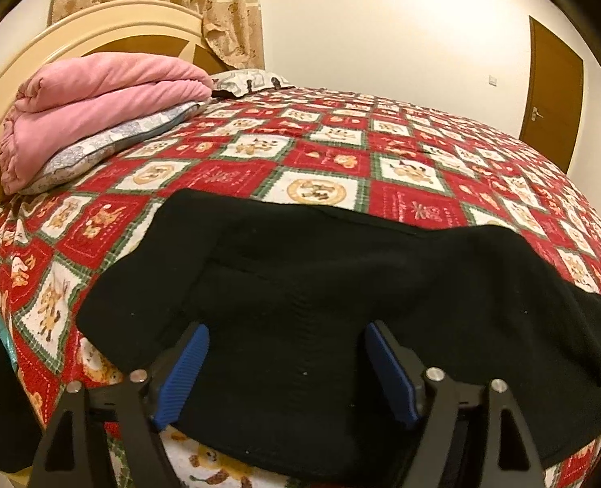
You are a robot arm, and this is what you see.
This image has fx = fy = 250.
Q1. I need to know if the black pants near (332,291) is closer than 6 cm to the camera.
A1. Nope.

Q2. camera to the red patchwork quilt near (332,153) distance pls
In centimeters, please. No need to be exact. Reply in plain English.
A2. Approximately 29 cm.

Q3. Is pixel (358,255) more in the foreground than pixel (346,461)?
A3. Nope.

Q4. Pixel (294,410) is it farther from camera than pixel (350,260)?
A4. Nope.

